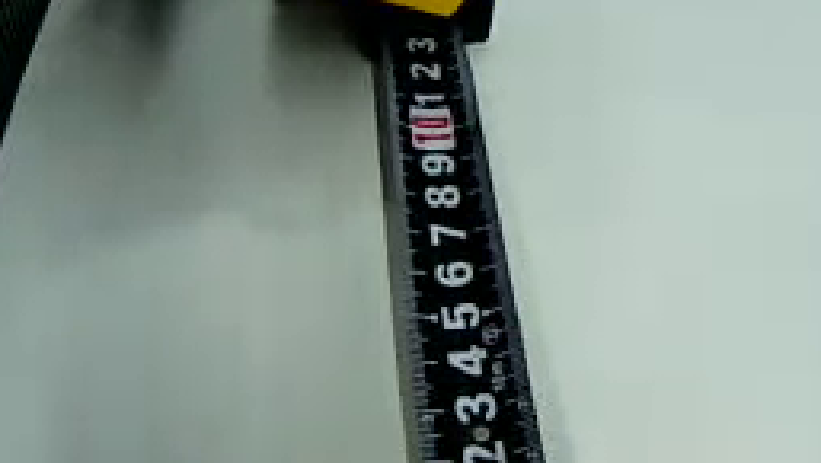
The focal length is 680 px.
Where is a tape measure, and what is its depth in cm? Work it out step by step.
Location: (461, 349)
Opposite edges: (393, 304), (510, 282)
Size in the image = √((510 − 393)² + (304 − 282)²) = 119 px
True size ≈ 2.5 cm
Depth = focal length × true size ÷ size in the image = 680 × 2.5 ÷ 119 = 14.3 cm
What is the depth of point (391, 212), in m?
0.160
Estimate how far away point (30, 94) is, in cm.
20.3
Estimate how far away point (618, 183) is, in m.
0.163
